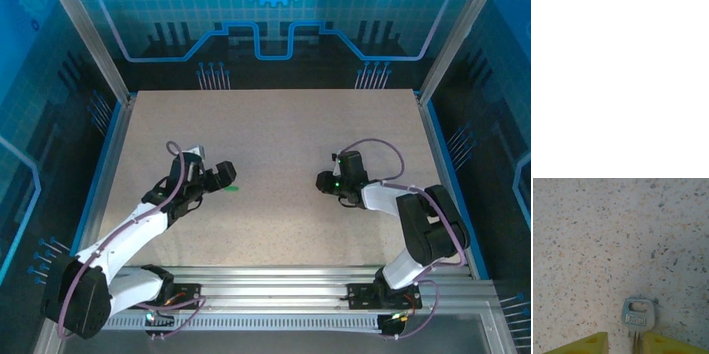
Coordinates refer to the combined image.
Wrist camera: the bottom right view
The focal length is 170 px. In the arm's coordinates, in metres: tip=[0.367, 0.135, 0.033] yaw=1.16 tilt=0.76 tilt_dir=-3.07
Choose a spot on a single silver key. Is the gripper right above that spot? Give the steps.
Single silver key: at (638, 317)
Going straight down, the gripper lands at: (639, 335)
Error right in the image ~ -0.001 m
Error up in the image ~ 0.012 m
Image right, in the arm's axes = (cos(yaw), sin(yaw)) = (cos(1.16), sin(1.16)) = (0.399, 0.917)
Image up, in the arm's axes = (-sin(yaw), cos(yaw)) = (-0.917, 0.399)
Move = error right * image right + error up * image up = -0.001 * (0.399, 0.917) + 0.012 * (-0.917, 0.399) = (-0.011, 0.004) m
Target = tip + move = (0.367, 0.135) + (-0.011, 0.004) = (0.356, 0.139) m
Length of the move = sqrt((-0.011)**2 + 0.004**2) = 0.012 m
Lined up (within 0.02 m)? 0.012 < 0.02, so yes
